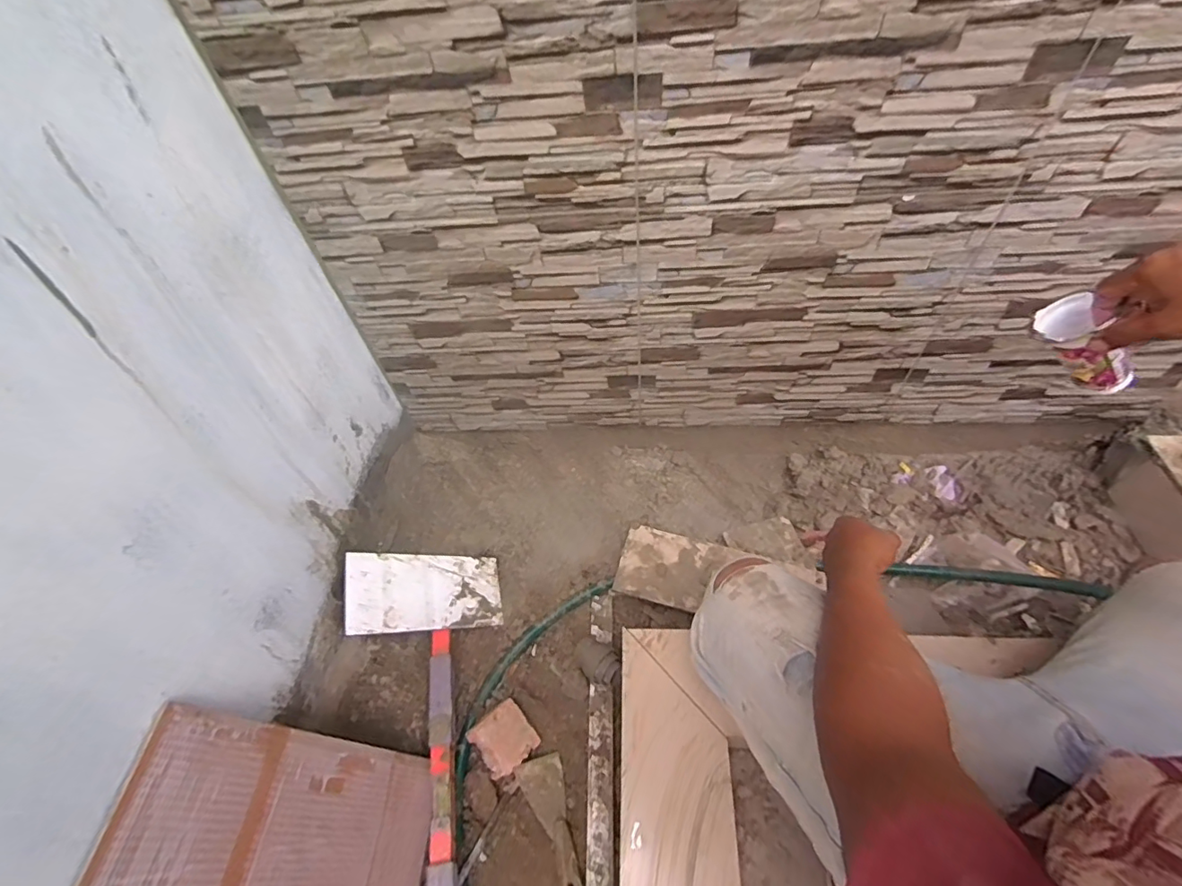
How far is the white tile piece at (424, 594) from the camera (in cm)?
77.2
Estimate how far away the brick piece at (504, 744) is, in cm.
71.8
